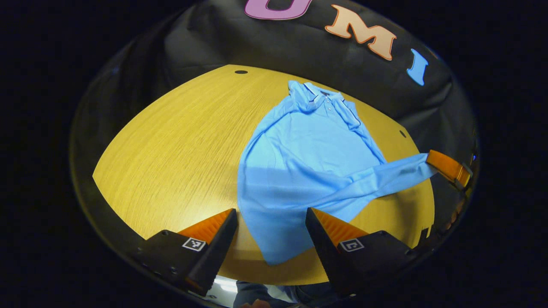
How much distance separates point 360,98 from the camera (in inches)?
19.75

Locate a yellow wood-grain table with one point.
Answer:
[171, 149]

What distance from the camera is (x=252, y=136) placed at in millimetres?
238

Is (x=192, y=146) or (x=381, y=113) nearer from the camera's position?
(x=192, y=146)

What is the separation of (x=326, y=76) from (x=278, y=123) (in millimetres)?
436

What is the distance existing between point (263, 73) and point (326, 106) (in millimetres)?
306

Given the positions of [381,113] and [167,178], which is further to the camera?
[381,113]

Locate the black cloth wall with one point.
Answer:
(257, 43)

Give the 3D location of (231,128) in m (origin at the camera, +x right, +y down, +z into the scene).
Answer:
(-0.079, -0.059, 0.243)

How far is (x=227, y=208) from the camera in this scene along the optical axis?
0.157 metres

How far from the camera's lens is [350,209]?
0.580 feet

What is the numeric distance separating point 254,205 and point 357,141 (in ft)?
0.925

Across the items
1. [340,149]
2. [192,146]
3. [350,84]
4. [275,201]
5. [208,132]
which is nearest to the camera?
[275,201]

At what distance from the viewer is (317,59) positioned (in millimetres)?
410

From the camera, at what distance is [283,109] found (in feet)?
0.969

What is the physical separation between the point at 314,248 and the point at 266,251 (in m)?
0.064

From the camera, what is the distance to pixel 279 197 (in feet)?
0.586

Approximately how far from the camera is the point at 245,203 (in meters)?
0.165

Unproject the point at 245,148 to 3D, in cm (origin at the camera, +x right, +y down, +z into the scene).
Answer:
(-4.6, -1.4, 22.0)
